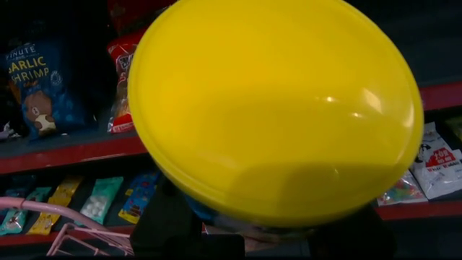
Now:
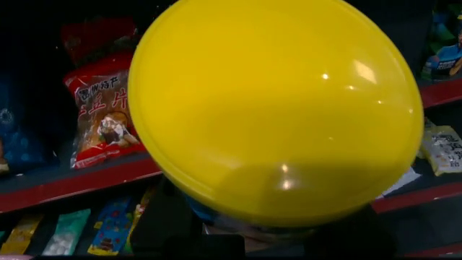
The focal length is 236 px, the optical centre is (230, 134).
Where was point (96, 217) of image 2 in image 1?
[128, 184]
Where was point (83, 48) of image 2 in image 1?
[126, 17]
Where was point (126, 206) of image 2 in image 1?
[155, 179]
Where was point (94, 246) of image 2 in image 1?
[124, 211]
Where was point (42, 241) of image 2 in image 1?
[81, 200]
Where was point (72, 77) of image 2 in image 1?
[115, 45]
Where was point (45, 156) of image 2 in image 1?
[86, 119]
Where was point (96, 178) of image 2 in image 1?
[129, 143]
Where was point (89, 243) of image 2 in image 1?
[120, 208]
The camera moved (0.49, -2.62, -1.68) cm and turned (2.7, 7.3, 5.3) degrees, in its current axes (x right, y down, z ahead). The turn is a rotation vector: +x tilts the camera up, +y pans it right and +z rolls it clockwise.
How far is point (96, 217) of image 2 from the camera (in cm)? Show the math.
Match in image 1: (128, 184)
Lens distortion: small
Without the rotation = (128, 184) rotated by (-2.7, -7.3, -5.3) degrees = (95, 211)
Parallax in y = 211 - 217 = -6 px, too small to triangulate
Depth by eye ≈ 92.5 cm
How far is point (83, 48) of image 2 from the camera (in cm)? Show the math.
Match in image 1: (126, 17)
Lens distortion: small
Without the rotation = (126, 17) rotated by (-2.7, -7.3, -5.3) degrees = (80, 35)
Parallax in y = 35 - 48 = -13 px
Pixels from centre = 35 - 134 = -99 px
Depth = (focal length * move down - pixels from centre * move ahead) / parallax = (236 * (-2.62) - (-99) * (-1.68)) / (-13) = (-618.32 - 166.32) / (-13) = -784.64 / (-13) = 60.4 cm
